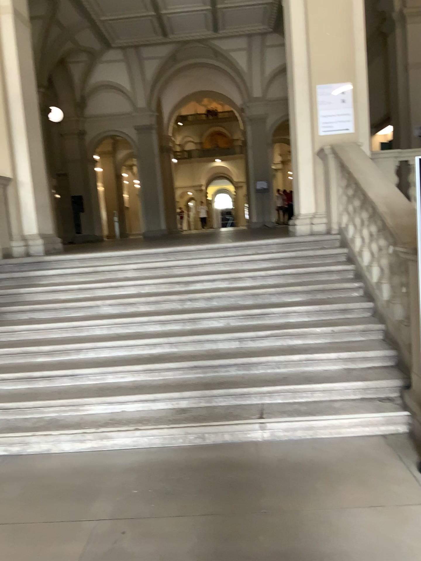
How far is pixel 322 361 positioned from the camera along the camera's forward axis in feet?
12.5

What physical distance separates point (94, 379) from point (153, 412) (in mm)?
630

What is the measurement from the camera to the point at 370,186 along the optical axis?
4277mm

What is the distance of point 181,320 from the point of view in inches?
179

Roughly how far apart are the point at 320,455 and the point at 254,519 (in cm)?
79

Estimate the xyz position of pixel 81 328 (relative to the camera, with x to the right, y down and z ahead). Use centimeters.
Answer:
(-124, 52, 452)

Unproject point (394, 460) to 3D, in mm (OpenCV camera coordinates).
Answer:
(1157, 1163, 2930)

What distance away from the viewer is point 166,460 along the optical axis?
123 inches

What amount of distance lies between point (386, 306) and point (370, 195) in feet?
3.41

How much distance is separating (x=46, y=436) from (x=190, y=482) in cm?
128

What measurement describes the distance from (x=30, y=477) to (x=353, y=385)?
2.37 metres

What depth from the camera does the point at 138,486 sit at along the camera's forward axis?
2832 millimetres

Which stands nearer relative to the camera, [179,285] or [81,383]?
[81,383]

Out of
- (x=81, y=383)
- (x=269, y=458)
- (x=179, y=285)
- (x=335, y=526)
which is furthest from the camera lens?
(x=179, y=285)

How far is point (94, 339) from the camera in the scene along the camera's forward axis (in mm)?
4363

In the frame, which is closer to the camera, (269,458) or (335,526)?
(335,526)

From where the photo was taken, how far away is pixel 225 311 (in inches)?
179

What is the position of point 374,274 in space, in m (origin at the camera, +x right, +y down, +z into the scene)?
(1.54, 0.00, 4.37)

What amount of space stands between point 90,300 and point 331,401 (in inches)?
106

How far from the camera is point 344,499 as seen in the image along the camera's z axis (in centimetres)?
254

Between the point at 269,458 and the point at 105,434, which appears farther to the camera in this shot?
the point at 105,434

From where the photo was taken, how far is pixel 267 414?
136 inches

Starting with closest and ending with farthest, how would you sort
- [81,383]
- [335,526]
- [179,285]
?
[335,526], [81,383], [179,285]
